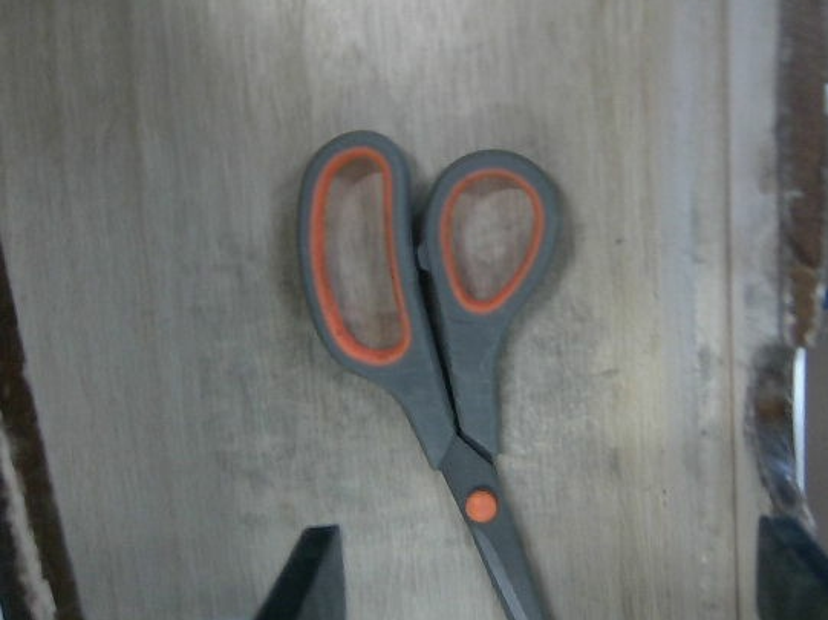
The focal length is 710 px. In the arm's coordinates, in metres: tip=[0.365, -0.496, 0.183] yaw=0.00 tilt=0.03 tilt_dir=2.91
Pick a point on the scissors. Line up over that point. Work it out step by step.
Scissors: pixel (436, 374)
Where the gripper would land: (538, 441)
Gap right in the picture: about -0.030 m
Gap up in the picture: about 0.025 m
Picture right, in the arm's axes = (cos(yaw), sin(yaw)) = (cos(0.00), sin(0.00)) = (1.000, 0.000)
Picture up, in the arm's axes = (-sin(yaw), cos(yaw)) = (0.000, 1.000)
Move = gap right * picture right + gap up * picture up = -0.030 * (1.000, 0.000) + 0.025 * (0.000, 1.000) = (-0.030, 0.025) m
New position = tip + move = (0.365, -0.496) + (-0.030, 0.025) = (0.335, -0.471) m
Length of the move = sqrt((-0.030)^2 + 0.025^2) = 0.039 m
Already lined up (within 0.02 m)? 0.039 >= 0.02, so no
